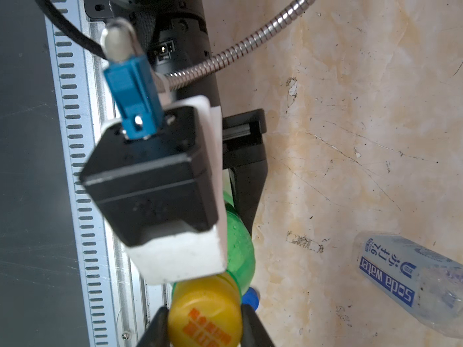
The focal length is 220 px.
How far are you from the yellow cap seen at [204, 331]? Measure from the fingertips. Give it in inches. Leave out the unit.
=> 0.5
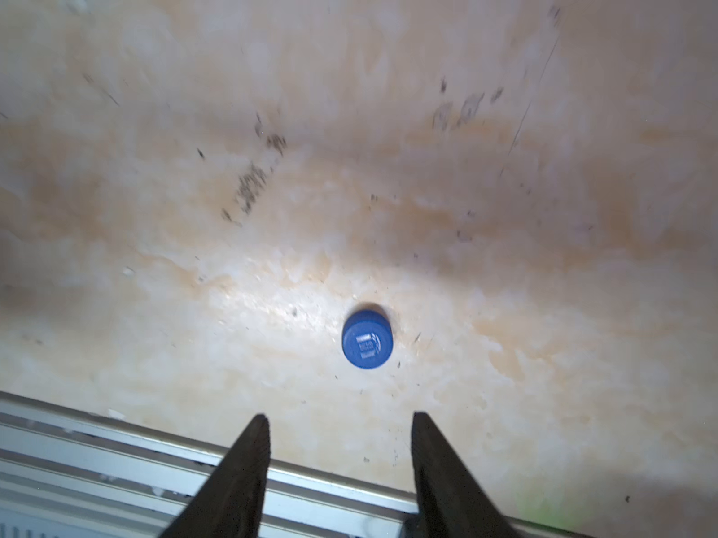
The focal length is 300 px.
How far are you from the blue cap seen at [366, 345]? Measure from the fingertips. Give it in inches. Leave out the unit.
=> 3.4
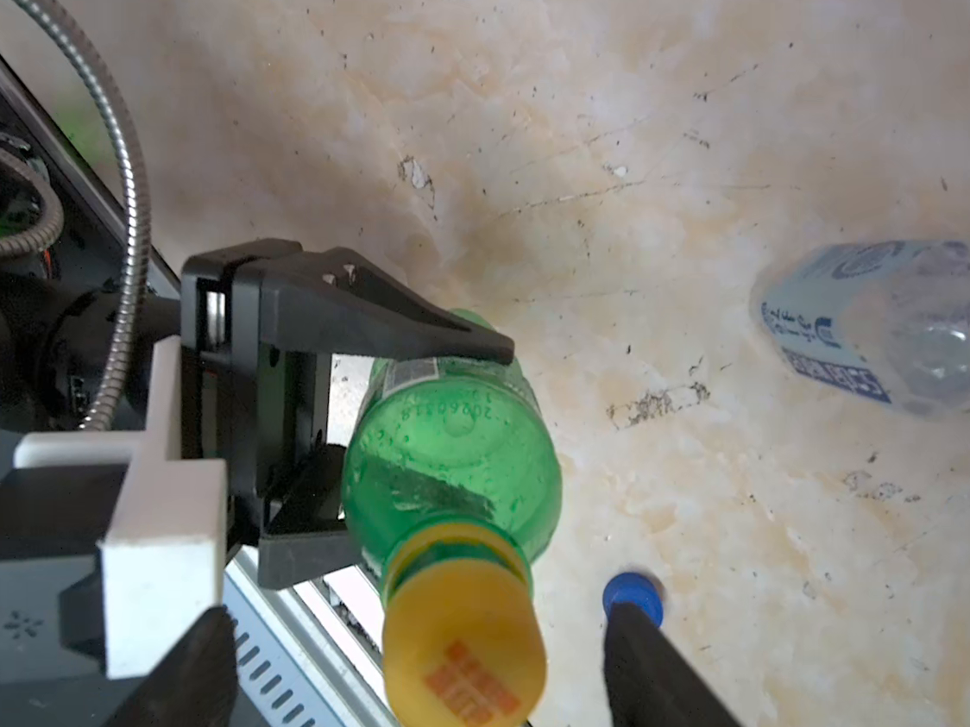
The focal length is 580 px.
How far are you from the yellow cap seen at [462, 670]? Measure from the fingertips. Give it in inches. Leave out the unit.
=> 0.3
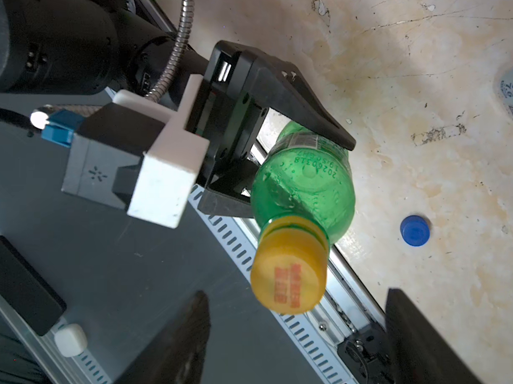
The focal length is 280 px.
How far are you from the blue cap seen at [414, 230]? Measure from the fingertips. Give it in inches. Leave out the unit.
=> 11.0
